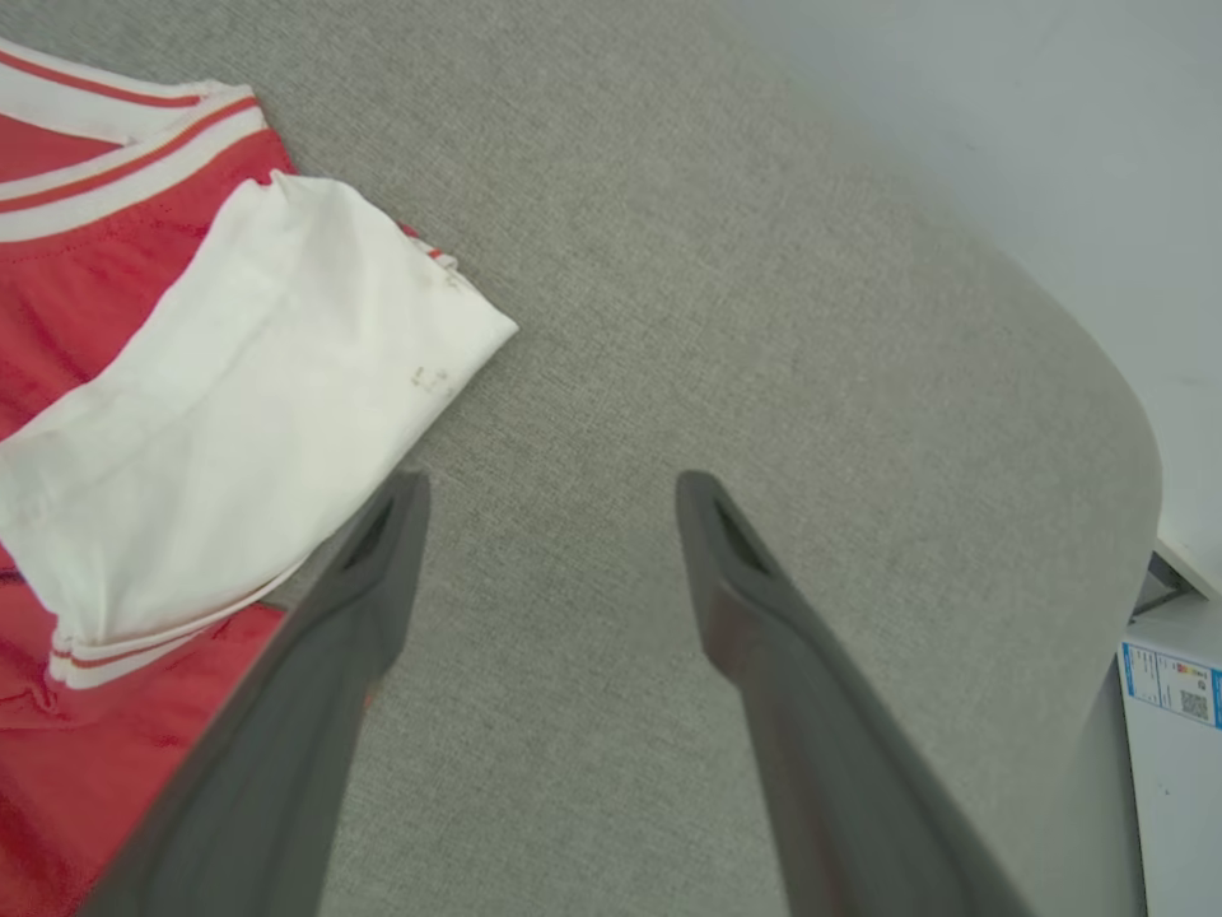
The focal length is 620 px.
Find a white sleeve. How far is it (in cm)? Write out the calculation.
Position in the image: (169, 488)
Endpoints: (46, 605), (405, 237)
Size in pixels = √((405 - 46)² + (605 - 237)²) = 514 px
True size ≈ 13.6 cm
Distance = focal length · true size / size in pixels = 620 · 13.6 / 514 = 16.4 cm
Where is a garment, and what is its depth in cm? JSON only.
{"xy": [102, 345], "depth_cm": 18.0}
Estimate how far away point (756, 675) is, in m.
0.076
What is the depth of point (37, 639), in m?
0.160
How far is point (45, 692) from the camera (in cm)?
15.7
